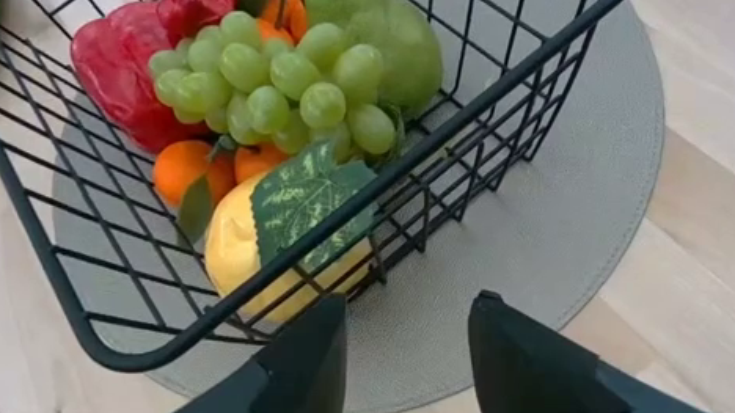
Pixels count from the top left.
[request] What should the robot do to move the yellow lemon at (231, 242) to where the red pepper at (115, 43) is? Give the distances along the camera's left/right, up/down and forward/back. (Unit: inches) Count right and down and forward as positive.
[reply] -3.2, -4.1, 2.7
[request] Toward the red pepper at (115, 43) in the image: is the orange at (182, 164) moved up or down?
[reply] up
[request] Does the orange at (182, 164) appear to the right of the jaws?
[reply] No
